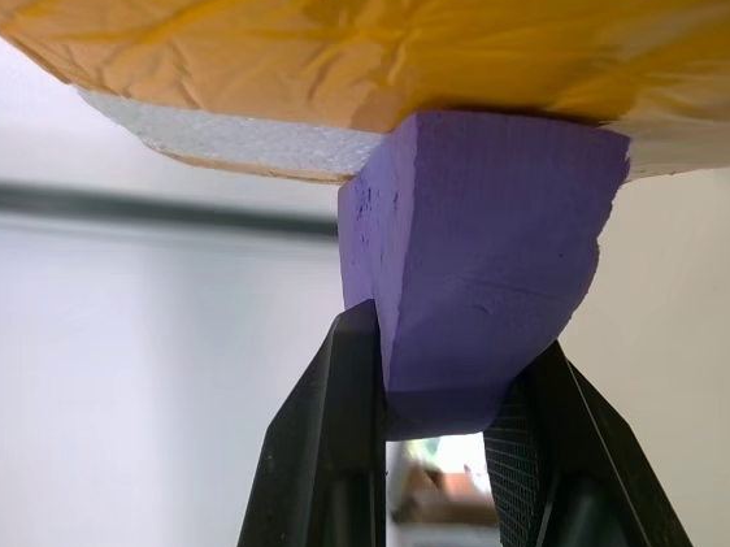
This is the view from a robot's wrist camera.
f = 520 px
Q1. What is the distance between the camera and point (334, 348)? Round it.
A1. I'd say 7 centimeters.

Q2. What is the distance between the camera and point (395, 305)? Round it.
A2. I'd say 6 centimeters.

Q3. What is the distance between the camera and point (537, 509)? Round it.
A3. I'd say 6 centimeters.

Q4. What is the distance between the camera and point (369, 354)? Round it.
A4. I'd say 7 centimeters.

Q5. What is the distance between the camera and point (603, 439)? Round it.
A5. I'd say 6 centimeters.

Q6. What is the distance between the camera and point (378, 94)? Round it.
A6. I'd say 6 centimeters.

